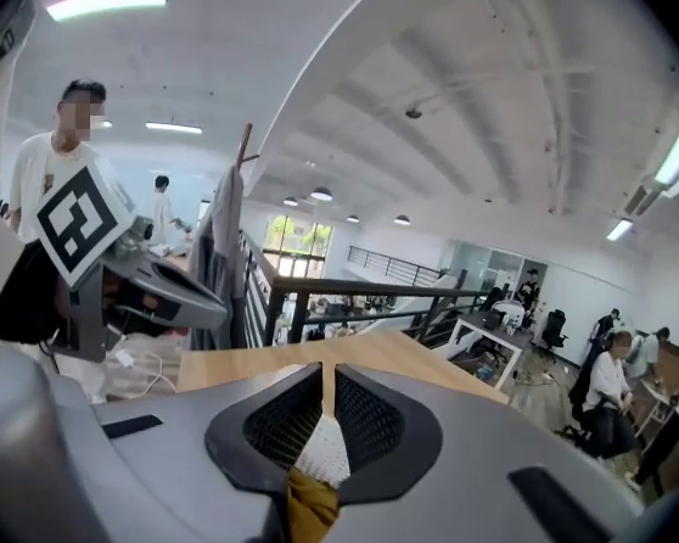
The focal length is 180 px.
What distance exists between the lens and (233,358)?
0.593 metres

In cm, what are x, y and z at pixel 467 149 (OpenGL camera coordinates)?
(254.8, 240.3, -281.3)

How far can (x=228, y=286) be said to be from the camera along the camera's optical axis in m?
0.782

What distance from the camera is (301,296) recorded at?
2.983 ft

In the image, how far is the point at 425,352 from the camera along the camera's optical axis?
0.970m

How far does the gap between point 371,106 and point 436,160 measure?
6.830 feet

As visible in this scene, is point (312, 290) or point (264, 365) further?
point (312, 290)

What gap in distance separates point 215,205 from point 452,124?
368.3cm

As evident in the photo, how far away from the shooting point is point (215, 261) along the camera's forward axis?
726 millimetres

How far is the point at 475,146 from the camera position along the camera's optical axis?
104.40 inches

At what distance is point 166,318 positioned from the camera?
112 mm

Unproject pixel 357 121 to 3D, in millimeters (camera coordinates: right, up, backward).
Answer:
(353, 2784, -2834)

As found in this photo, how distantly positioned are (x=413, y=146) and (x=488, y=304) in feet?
11.199

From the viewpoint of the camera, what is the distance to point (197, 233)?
70.5 cm

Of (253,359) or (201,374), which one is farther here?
(253,359)

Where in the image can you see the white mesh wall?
(324, 453)

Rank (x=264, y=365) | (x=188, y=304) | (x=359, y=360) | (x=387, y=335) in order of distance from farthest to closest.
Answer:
(x=387, y=335) → (x=359, y=360) → (x=264, y=365) → (x=188, y=304)

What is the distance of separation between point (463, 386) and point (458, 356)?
226.6 cm
